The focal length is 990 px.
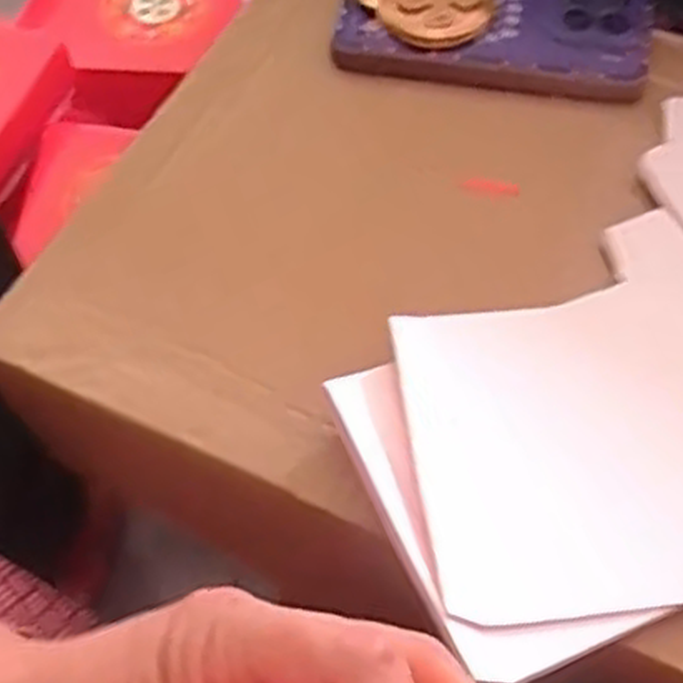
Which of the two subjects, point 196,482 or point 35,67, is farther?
point 35,67

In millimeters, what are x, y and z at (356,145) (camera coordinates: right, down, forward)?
(7, -93, 475)

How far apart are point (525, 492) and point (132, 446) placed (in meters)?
0.162

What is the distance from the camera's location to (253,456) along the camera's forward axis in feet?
1.246

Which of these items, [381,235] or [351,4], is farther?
[351,4]

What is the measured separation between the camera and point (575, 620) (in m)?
0.325

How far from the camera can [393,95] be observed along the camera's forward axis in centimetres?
49.0

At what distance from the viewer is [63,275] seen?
1.408 ft

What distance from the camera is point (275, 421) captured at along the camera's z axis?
38.8 cm

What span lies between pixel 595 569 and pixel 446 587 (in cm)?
5.6

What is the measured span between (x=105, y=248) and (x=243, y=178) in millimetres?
72

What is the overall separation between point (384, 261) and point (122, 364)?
0.403 feet

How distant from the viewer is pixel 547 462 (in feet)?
1.187

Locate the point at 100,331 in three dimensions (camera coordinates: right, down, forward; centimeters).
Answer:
(-9.9, -0.4, 41.2)

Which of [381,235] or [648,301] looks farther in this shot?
[381,235]

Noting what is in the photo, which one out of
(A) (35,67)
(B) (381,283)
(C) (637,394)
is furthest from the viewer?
(A) (35,67)

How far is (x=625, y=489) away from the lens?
358 mm

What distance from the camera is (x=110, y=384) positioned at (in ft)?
1.313

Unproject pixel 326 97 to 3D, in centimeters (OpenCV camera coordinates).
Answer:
(-0.7, -12.0, 49.3)

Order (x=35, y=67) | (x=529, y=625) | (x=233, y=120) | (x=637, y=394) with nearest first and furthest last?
1. (x=529, y=625)
2. (x=637, y=394)
3. (x=233, y=120)
4. (x=35, y=67)

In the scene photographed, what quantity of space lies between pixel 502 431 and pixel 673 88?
0.724ft

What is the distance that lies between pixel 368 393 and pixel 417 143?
15.6 centimetres

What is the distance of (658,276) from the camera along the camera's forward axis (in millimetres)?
413
